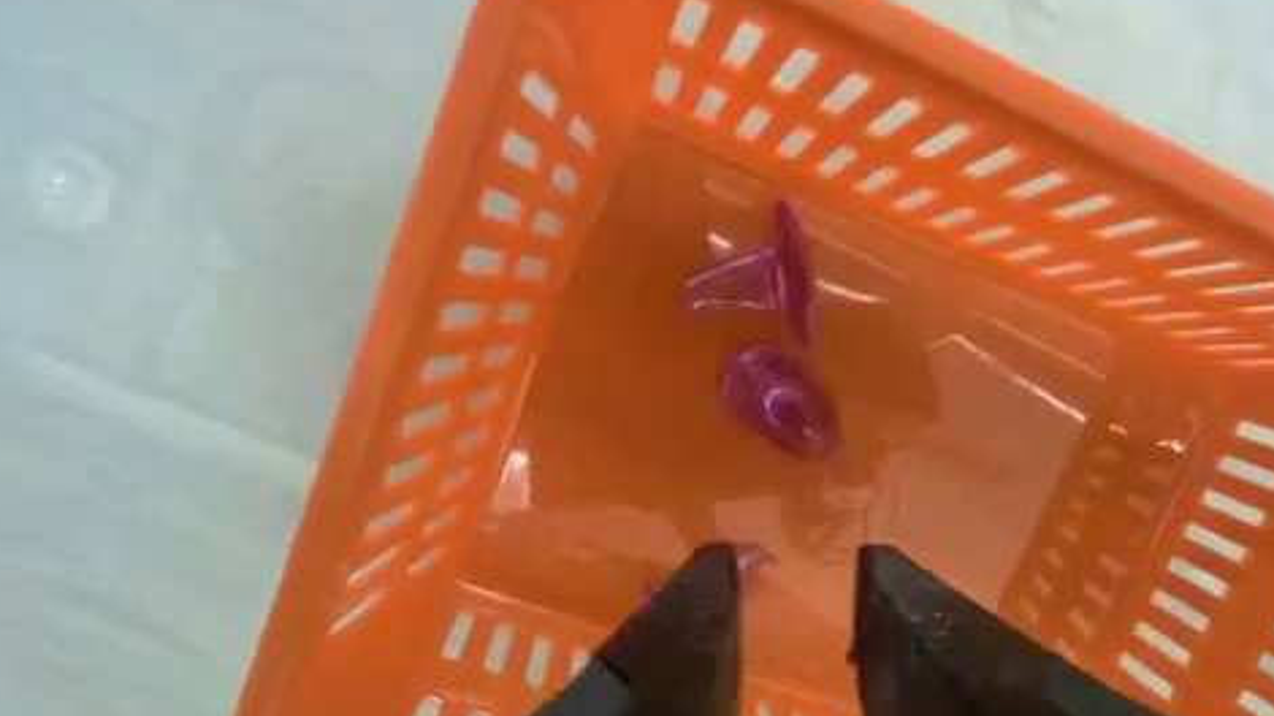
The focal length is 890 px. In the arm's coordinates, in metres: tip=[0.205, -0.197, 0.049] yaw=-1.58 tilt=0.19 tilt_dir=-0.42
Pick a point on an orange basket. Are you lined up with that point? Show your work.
Orange basket: at (1215, 446)
Where the gripper would land: (770, 495)
Error right in the image: about 0.084 m
Error up in the image: about 0.008 m
Image right, in the arm's axes = (cos(yaw), sin(yaw)) = (cos(-1.58), sin(-1.58)) = (-0.009, -1.000)
Image up, in the arm's axes = (-sin(yaw), cos(yaw)) = (1.000, -0.009)
Move = error right * image right + error up * image up = 0.084 * (-0.009, -1.000) + 0.008 * (1.000, -0.009) = (0.007, -0.084) m
New position = tip + move = (0.205, -0.197) + (0.007, -0.084) = (0.212, -0.281) m
Distance to move = sqrt(0.007^2 + (-0.084)^2) = 0.084 m
Lined up (within 0.02 m)? 0.084 >= 0.02, so no
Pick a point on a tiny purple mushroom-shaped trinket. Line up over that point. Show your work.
Tiny purple mushroom-shaped trinket: at (765, 283)
Where the gripper would land: (770, 495)
Error right in the image: about -0.001 m
Error up in the image: about 0.037 m
Image right, in the arm's axes = (cos(yaw), sin(yaw)) = (cos(-1.58), sin(-1.58)) = (-0.009, -1.000)
Image up, in the arm's axes = (-sin(yaw), cos(yaw)) = (1.000, -0.009)
Move = error right * image right + error up * image up = -0.001 * (-0.009, -1.000) + 0.037 * (1.000, -0.009) = (0.037, 0.001) m
New position = tip + move = (0.205, -0.197) + (0.037, 0.001) = (0.242, -0.196) m
Distance to move = sqrt(0.037^2 + 0.001^2) = 0.037 m
Lined up already (within 0.02 m)? 0.037 >= 0.02, so no
